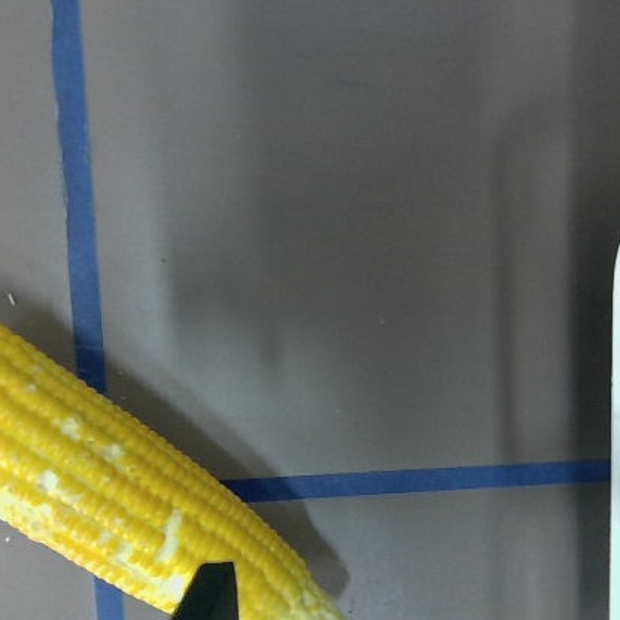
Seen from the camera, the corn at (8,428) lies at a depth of 20.7 cm.
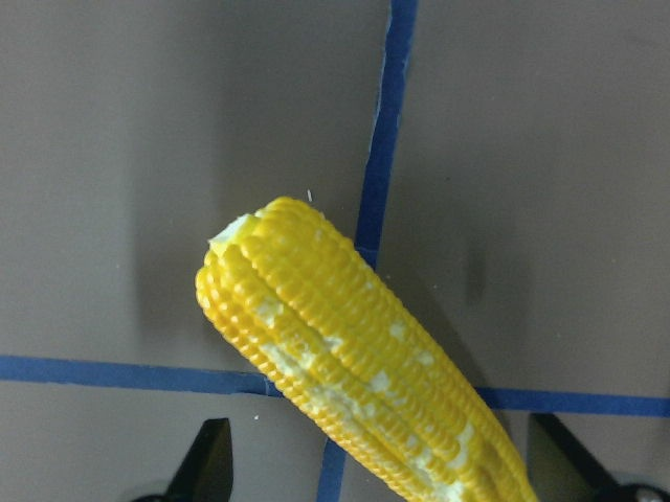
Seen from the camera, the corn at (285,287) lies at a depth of 13.6 cm.
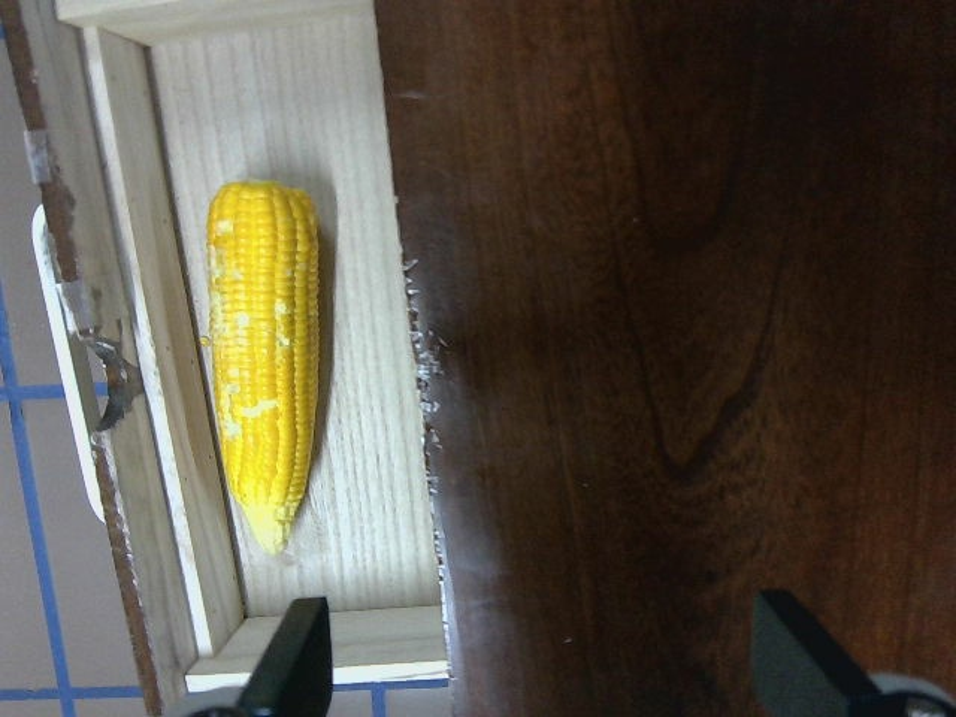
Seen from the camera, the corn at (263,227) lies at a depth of 29.7 cm.
